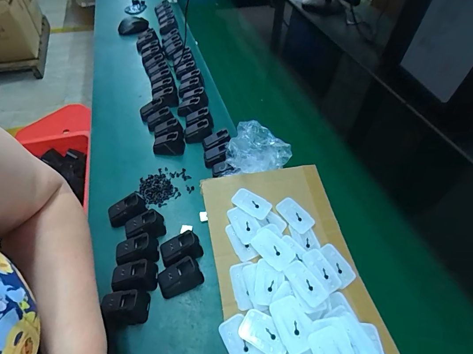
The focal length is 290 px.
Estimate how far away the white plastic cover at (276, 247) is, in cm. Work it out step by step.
Edge pixels: (256, 233), (289, 264)
Actual size: about 7.3 cm
Size in the image = sqrt((289 - 256)^2 + (264 - 233)^2) = 45 px
Distance = focal length * actual size / size in the image = 290 * 7.3 / 45 = 47.0 cm
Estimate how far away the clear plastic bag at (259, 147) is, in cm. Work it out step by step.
Edge pixels: (225, 152), (292, 152)
Actual size: about 13.1 cm
Size in the image = 292 - 225 = 67 px
Distance = focal length * actual size / size in the image = 290 * 13.1 / 67 = 56.7 cm
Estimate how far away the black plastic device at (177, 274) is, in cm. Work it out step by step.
Edge pixels: (159, 288), (199, 268)
Actual size: about 7.0 cm
Size in the image = sqrt((199 - 159)^2 + (288 - 268)^2) = 45 px
Distance = focal length * actual size / size in the image = 290 * 7.0 / 45 = 45.1 cm
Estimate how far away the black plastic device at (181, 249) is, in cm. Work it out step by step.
Edge pixels: (161, 253), (199, 242)
Actual size: about 6.8 cm
Size in the image = sqrt((199 - 161)^2 + (253 - 242)^2) = 40 px
Distance = focal length * actual size / size in the image = 290 * 6.8 / 40 = 49.3 cm
